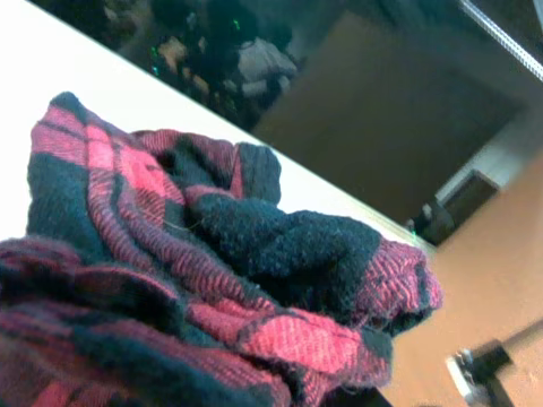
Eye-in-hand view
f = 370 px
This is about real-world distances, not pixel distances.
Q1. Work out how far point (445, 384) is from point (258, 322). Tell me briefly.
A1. Close to 80.0 cm.

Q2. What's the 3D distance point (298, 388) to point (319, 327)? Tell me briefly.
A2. Somewhere around 1.1 cm.

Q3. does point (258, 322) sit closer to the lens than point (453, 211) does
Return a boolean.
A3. true

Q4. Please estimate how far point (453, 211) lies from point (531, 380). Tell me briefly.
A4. Best guess: 34.3 cm.

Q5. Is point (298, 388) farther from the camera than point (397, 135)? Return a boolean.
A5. false

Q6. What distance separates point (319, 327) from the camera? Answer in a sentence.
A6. I'd say 6.9 cm.

